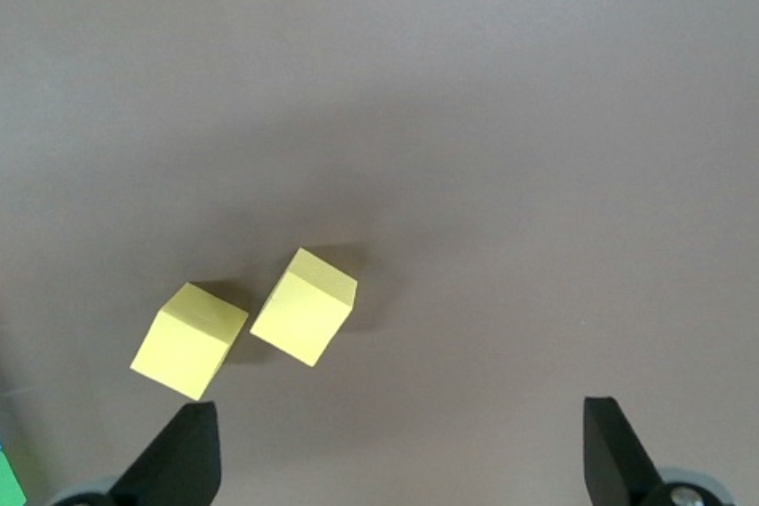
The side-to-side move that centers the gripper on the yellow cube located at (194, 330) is 0.187 metres to the left.
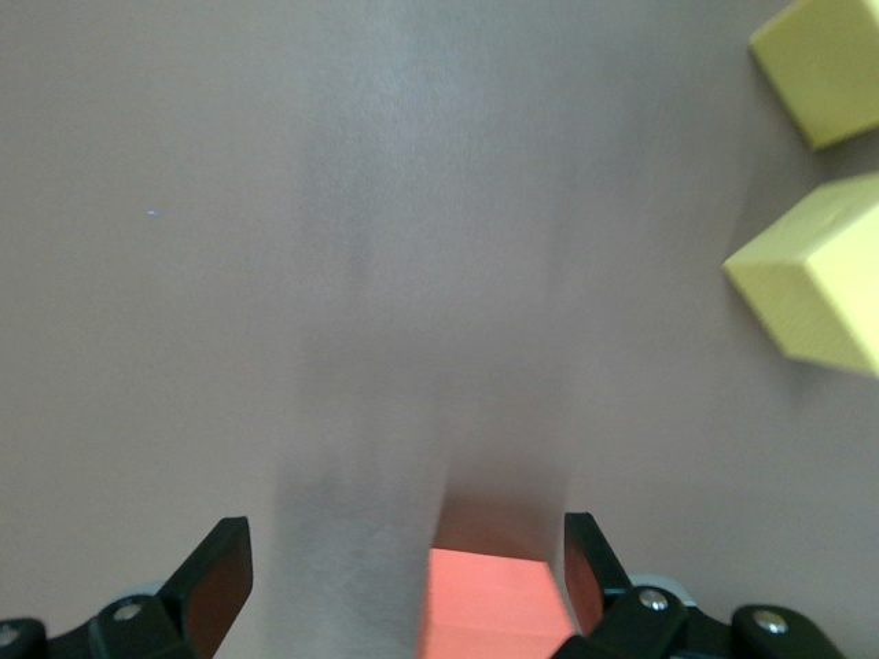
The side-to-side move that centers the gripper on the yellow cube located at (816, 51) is 0.173 metres to the right.
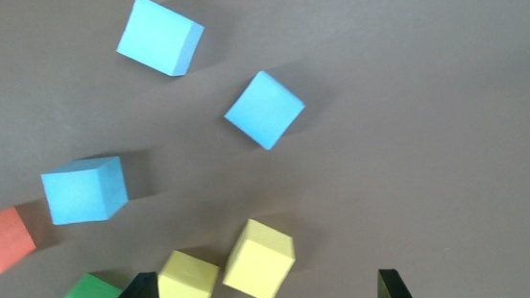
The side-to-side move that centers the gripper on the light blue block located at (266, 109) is 0.015 metres to the left.
